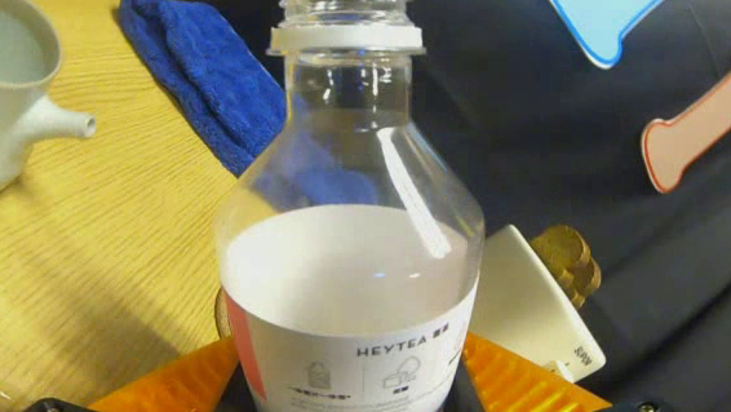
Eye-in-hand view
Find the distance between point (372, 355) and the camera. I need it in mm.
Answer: 75
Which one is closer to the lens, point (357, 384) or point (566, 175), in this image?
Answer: point (357, 384)
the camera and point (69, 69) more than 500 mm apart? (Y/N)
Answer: N
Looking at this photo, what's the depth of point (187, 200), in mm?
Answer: 258
